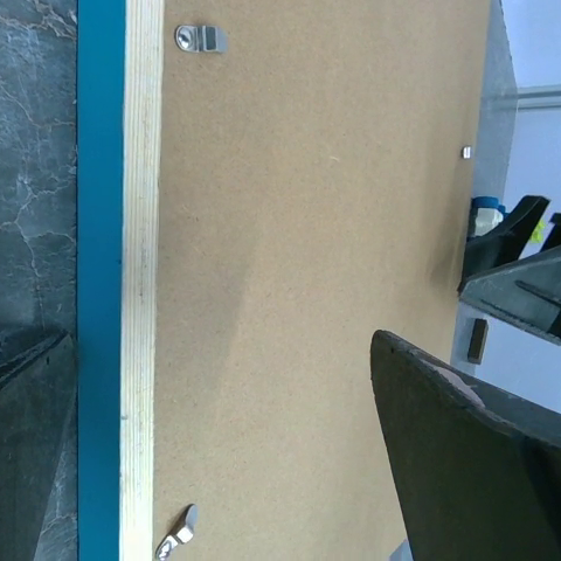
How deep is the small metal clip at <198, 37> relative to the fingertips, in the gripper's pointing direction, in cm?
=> Around 8.7 cm
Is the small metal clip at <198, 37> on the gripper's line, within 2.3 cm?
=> Nope
